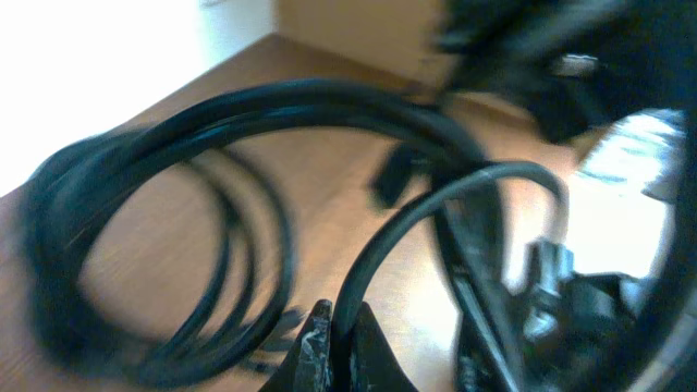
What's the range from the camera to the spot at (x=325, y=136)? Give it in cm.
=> 69.2 centimetres.
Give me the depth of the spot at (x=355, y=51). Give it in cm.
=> 90.5 centimetres.
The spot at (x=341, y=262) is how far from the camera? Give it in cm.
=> 50.9 centimetres.
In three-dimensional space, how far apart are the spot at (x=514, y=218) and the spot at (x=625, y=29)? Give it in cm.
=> 54.7 centimetres.
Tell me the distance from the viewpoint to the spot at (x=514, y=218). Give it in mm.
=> 602 millimetres.
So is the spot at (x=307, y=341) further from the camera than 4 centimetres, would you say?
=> Yep.
